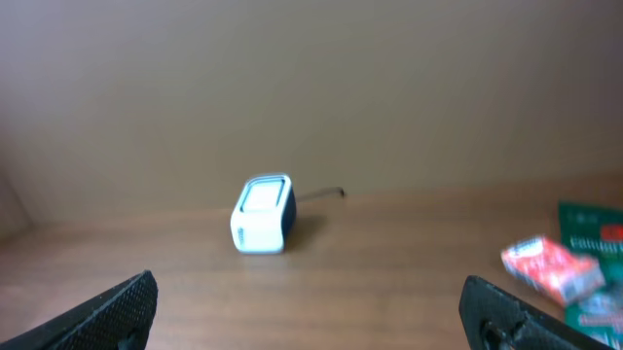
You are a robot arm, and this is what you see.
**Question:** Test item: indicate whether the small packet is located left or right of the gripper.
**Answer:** Right.

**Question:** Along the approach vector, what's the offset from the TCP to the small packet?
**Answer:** 16.9 centimeters.

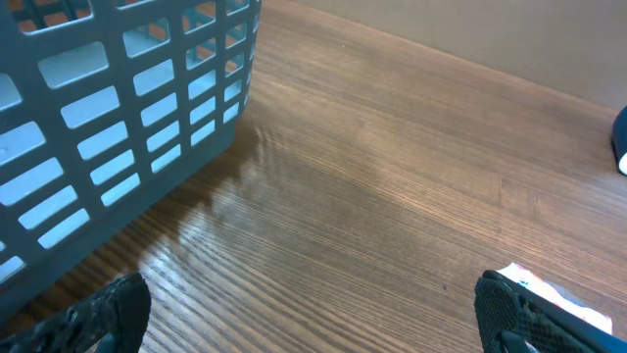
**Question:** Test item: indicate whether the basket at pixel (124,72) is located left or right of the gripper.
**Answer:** Left.

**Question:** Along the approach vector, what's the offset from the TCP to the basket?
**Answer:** 8.8 centimeters.

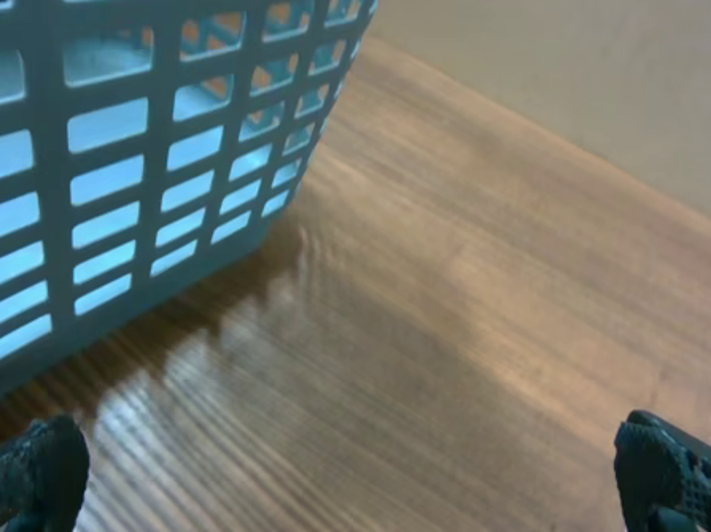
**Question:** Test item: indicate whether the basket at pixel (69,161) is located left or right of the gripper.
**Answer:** Left.

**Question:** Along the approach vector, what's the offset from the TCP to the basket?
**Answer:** 7.7 centimeters.

